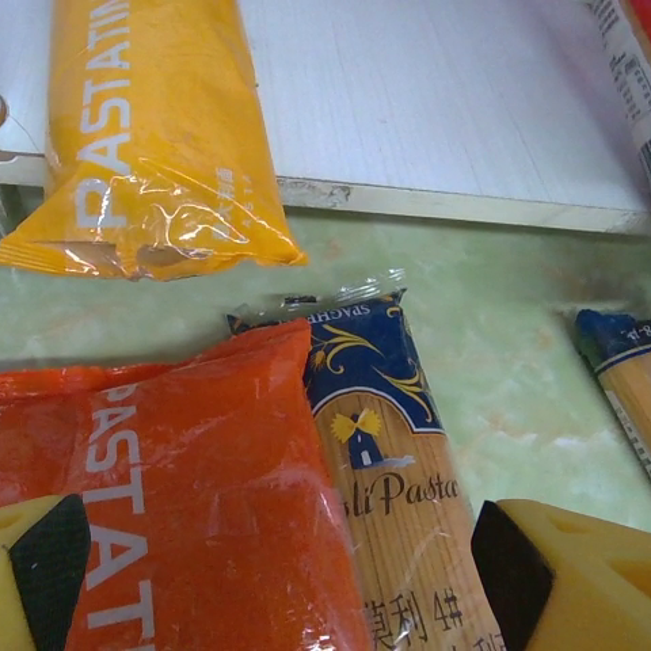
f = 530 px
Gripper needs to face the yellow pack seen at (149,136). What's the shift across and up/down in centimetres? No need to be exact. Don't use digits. Four centimetres to the left and four centimetres up.
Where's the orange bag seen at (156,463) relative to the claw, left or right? Left.
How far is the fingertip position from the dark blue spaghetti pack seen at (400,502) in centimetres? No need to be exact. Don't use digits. Ten centimetres.
